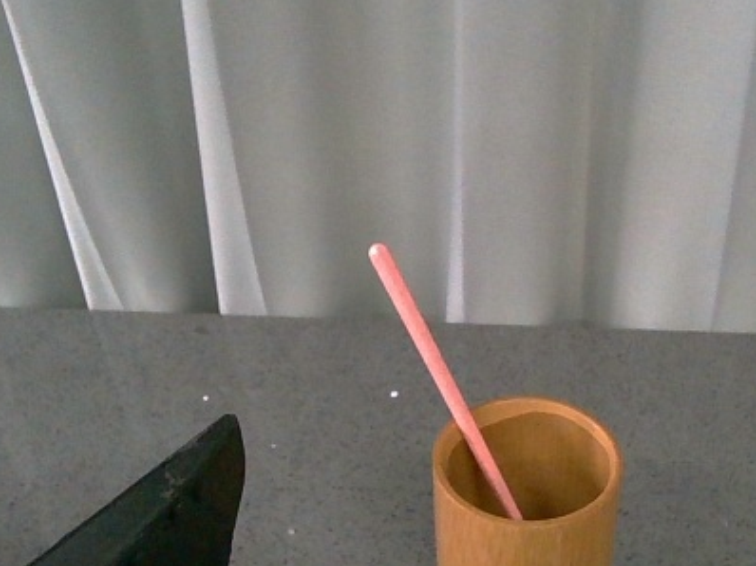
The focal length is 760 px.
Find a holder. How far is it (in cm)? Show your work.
Location: (525, 553)
Edge pixels: (437, 555), (610, 555)
Apparent size = 610 − 437 = 173 px
True size ≈ 7.4 cm
Depth = focal length × true size / apparent size = 760 × 7.4 / 173 = 32.5 cm
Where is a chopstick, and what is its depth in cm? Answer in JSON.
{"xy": [441, 375], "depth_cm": 33.5}
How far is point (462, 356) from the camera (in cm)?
60.9
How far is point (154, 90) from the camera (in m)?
0.595
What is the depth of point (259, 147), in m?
0.570
